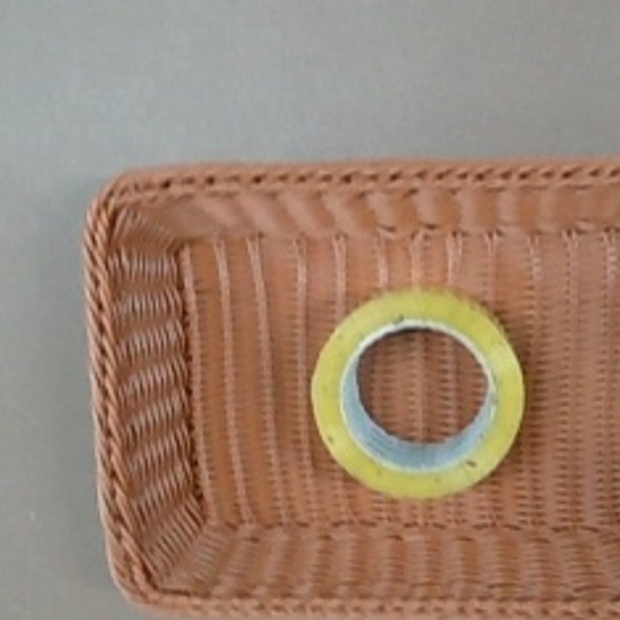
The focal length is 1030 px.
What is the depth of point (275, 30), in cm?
57.6
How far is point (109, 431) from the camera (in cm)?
55.3
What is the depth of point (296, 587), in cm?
57.0
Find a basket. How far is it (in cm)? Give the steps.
Position in the image: (418, 186)
Edge pixels: (419, 162), (419, 618)
Size in the image = 618 - 162 = 456 px
Actual size ~ 24.4 cm
Depth = focal length * actual size / size in the image = 1030 * 24.4 / 456 = 55.1 cm
